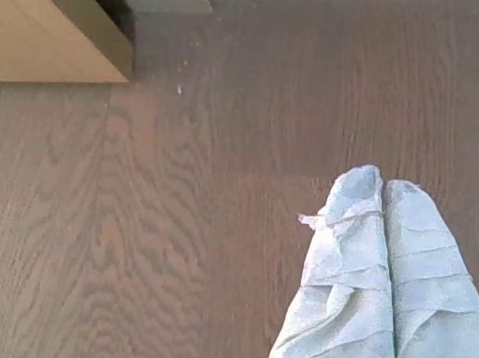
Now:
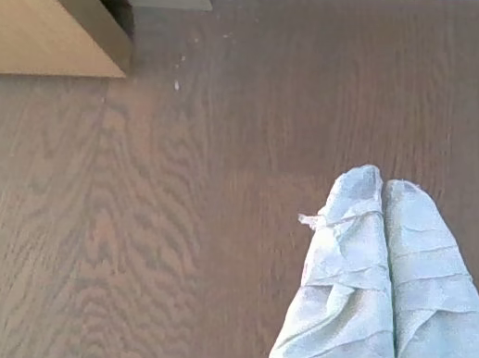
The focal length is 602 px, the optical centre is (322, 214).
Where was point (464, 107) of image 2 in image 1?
[467, 104]
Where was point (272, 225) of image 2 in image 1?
[278, 226]
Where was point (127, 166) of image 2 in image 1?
[132, 171]
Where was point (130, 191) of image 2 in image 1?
[135, 195]
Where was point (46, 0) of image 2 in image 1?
[47, 8]
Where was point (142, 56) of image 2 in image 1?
[144, 61]
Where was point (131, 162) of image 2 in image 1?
[135, 167]
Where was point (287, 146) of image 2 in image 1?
[291, 147]
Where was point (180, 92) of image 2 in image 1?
[182, 95]
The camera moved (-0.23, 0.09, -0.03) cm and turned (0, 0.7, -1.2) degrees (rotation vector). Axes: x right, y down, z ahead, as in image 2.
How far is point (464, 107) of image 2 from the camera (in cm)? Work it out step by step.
Match in image 1: (467, 104)
Lens distortion: small
With the camera's turn undone = (467, 104) rotated by (0, -0.7, 1.2) degrees = (462, 107)
Disparity in x = 462 - 464 = -2 px, too small to triangulate
Depth ≈ 65.3 cm
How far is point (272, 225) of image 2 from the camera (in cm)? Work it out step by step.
Match in image 1: (278, 226)
Lens distortion: small
With the camera's turn undone = (278, 226) rotated by (0, -0.7, 1.2) degrees = (270, 225)
Disparity in x = 270 - 272 = -2 px, too small to triangulate
Depth ≈ 63.6 cm
